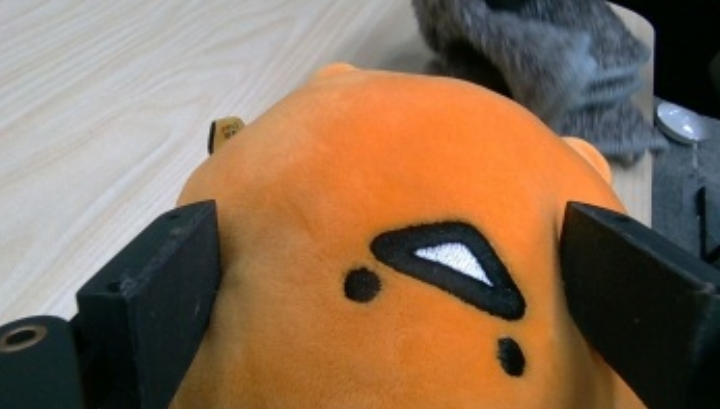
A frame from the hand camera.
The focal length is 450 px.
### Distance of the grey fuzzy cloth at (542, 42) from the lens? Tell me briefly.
It's roughly 197mm from the lens.

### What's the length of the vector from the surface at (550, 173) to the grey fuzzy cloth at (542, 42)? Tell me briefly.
approx 121mm

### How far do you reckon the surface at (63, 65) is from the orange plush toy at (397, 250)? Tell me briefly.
The distance is about 227mm.

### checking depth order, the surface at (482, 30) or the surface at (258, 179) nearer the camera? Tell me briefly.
I'd say the surface at (258, 179).

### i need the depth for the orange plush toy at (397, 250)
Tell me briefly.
Close to 87mm.

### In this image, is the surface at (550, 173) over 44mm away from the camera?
Yes.

